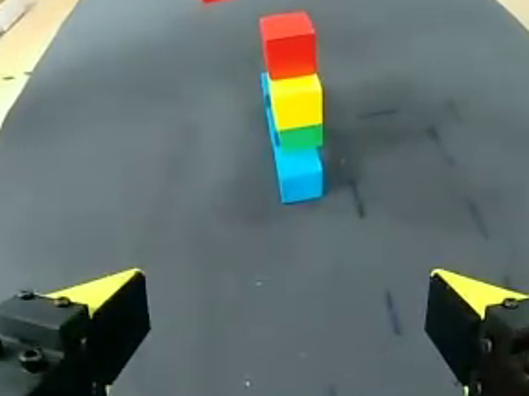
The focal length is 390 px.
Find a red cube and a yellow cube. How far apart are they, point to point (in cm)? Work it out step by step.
Red cube: at (286, 34), depth ≈ 22.1 cm
Yellow cube: at (295, 96), depth ≈ 23.4 cm
Difference across the image ≈ 3.6 cm
Depth difference = 23.4 − 22.1 = 1.3 cm
Straight-line distance = √(difference across the image² + depth difference²) = √(3.6² + 1.3²) = 3.8 cm
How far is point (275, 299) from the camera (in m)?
0.231
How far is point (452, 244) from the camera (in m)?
0.249
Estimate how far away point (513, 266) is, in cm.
23.1
